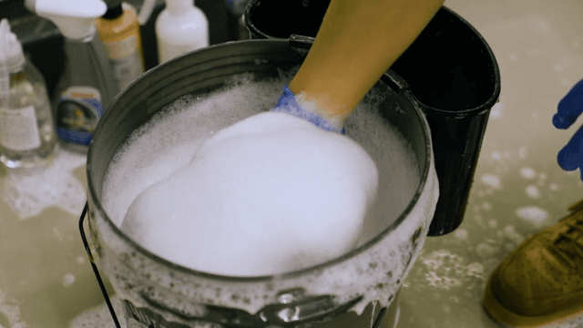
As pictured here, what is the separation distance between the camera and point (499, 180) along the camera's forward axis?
84cm

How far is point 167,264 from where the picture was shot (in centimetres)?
37

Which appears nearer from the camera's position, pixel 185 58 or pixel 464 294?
pixel 185 58

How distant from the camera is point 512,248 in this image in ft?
2.50

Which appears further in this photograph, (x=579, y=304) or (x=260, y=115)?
(x=579, y=304)

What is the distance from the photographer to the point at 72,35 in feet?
2.47

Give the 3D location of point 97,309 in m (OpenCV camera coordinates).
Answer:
(-0.23, 0.18, 0.69)

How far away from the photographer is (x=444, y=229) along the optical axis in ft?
2.50

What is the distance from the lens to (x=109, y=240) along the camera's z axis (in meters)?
0.40

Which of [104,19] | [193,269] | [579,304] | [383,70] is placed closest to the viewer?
[193,269]

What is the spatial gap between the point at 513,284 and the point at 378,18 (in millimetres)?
370

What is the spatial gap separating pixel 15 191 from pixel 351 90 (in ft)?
1.79

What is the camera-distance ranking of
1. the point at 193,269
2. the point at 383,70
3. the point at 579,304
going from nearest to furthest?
the point at 193,269, the point at 383,70, the point at 579,304

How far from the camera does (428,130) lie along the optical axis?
18.1 inches

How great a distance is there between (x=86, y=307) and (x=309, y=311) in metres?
0.40

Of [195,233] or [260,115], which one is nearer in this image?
[195,233]

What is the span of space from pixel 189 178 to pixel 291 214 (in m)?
0.09

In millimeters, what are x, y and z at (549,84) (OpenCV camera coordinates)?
(444, -137, 982)

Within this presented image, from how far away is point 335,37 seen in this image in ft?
1.68

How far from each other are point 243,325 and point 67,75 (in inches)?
21.8

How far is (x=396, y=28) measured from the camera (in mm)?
487

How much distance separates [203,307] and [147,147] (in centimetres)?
22

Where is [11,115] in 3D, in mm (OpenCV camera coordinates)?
(-383, -67, 780)
